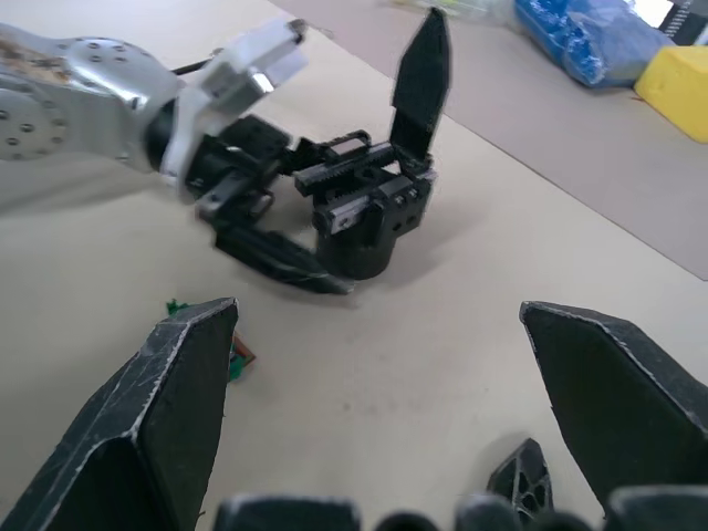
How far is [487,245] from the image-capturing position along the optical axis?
10.98 inches

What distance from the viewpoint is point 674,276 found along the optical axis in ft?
0.918

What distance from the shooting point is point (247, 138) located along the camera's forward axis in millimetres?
247

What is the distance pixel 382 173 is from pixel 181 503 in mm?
179

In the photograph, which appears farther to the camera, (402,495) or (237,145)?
(237,145)

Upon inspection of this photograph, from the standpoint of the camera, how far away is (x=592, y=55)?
427 mm

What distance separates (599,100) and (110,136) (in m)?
0.445

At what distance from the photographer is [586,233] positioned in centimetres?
29.8

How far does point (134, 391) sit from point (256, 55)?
17.4cm

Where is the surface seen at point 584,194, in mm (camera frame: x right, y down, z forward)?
(177, -53, 327)

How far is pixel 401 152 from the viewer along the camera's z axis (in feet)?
0.735

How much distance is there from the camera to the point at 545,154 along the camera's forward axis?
0.357 metres

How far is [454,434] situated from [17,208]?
280 mm

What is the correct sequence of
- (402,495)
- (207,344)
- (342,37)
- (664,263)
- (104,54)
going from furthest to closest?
(342,37) → (664,263) → (104,54) → (402,495) → (207,344)

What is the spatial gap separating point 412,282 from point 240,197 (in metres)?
0.107

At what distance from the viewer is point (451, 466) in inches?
7.43

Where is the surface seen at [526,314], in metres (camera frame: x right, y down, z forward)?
(0.041, 0.012, 0.101)

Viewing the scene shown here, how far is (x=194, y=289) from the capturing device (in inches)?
9.21

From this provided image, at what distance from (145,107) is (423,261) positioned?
0.178 meters

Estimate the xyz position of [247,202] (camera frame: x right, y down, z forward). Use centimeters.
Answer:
(-5.7, -3.2, 23.3)

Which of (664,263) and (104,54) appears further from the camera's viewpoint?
(664,263)

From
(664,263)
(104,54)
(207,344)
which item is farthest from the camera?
(664,263)
